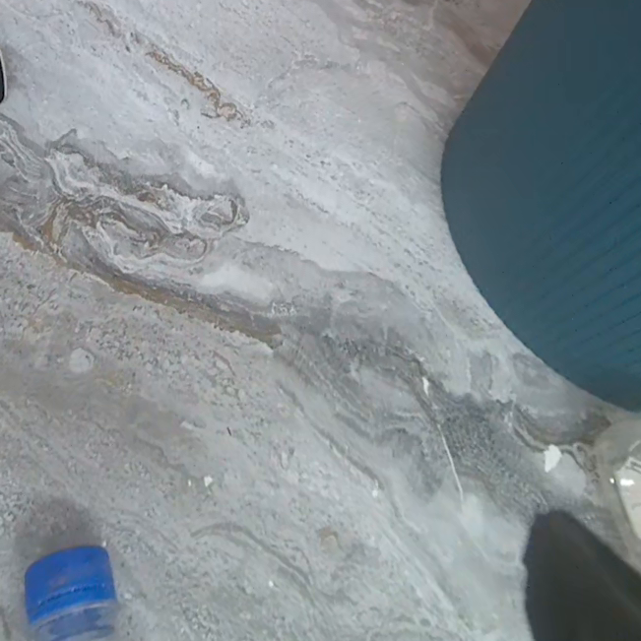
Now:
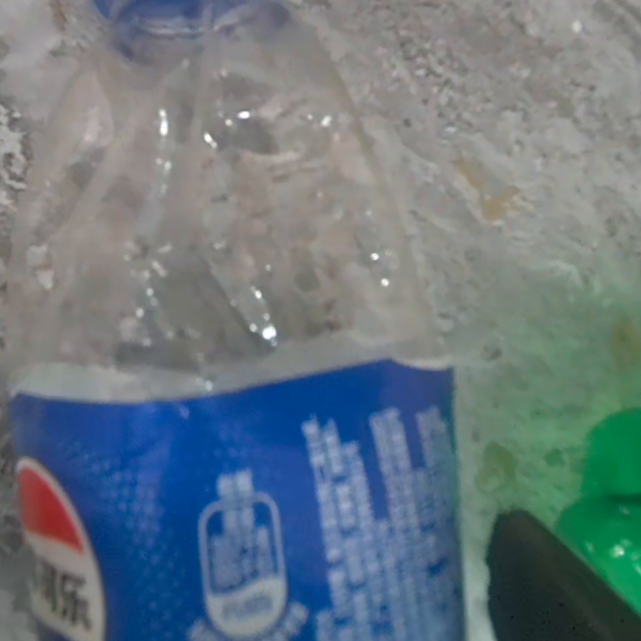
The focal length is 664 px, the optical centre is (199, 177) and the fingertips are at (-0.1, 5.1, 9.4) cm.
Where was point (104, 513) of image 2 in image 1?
out of view
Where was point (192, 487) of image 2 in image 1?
out of view
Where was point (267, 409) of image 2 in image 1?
out of view
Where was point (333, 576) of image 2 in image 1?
out of view
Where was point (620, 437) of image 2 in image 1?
out of view
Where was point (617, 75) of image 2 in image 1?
[295, 607]
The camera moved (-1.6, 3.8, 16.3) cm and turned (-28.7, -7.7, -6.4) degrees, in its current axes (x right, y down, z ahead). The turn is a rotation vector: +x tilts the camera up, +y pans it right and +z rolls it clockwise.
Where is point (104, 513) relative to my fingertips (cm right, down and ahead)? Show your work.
Match in image 1: out of view, so can't triangulate
Depth by eye ≈ 7.4 cm
Right of the camera ≈ -1.1 cm
Down from the camera ≈ 3.5 cm
From the fingertips = (right, down, depth) − fingertips = (-1.1, 3.5, 7.4) − (-0.1, 5.1, 9.4) = (-1.0, -1.6, -2.0) cm
Between the fingers? no
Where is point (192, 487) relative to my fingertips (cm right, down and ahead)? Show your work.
Match in image 1: out of view, so can't triangulate
Depth by eye ≈ 7.2 cm
Right of the camera ≈ -0.1 cm
Down from the camera ≈ 3.2 cm
From the fingertips = (right, down, depth) − fingertips = (-0.1, 3.2, 7.2) − (-0.1, 5.1, 9.4) = (0.0, -1.9, -2.2) cm
Between the fingers? no
